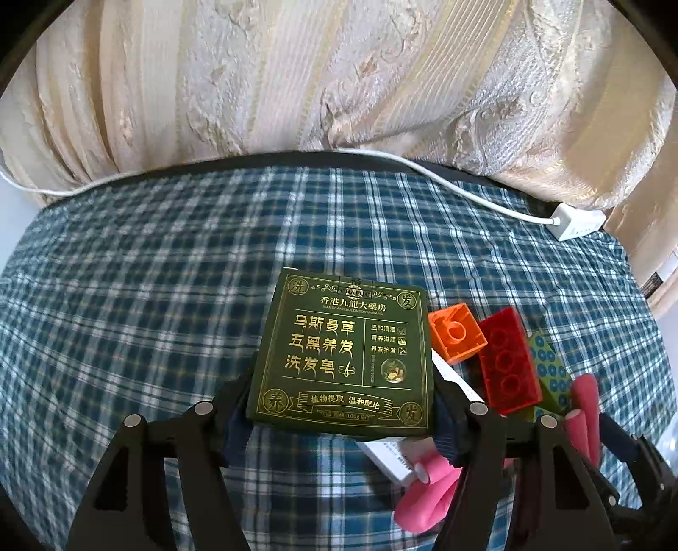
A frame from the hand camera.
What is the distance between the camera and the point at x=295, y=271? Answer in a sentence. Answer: From the lens, the point at x=295, y=271 is about 11.0 centimetres away.
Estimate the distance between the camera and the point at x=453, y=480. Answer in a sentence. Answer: The point at x=453, y=480 appears at a camera distance of 8.9 centimetres.
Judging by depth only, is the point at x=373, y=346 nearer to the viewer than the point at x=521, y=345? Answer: yes
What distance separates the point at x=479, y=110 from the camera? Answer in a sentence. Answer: In this image, the depth of the point at x=479, y=110 is roughly 19.5 centimetres.
